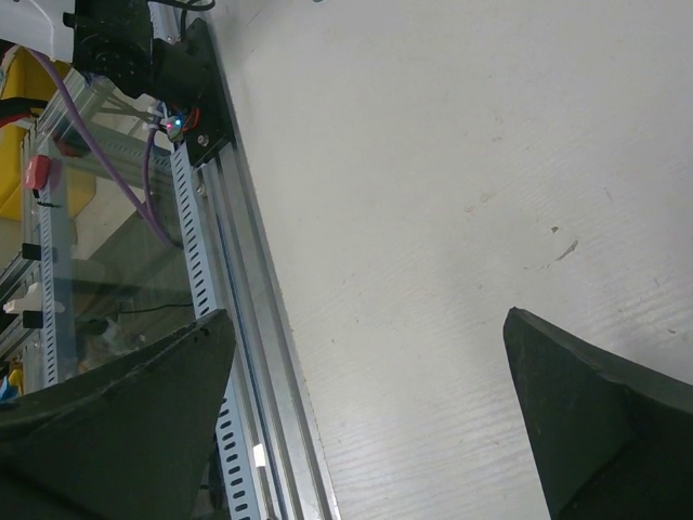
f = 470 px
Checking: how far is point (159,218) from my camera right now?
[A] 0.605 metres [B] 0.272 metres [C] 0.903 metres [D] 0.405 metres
[A]
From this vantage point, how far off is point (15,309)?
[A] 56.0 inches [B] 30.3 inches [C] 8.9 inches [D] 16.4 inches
[B]
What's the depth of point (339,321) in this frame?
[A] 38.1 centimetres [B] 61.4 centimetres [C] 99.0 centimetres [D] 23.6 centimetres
[A]
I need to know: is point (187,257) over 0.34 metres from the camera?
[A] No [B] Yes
[B]
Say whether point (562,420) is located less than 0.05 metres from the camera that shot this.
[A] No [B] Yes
[A]
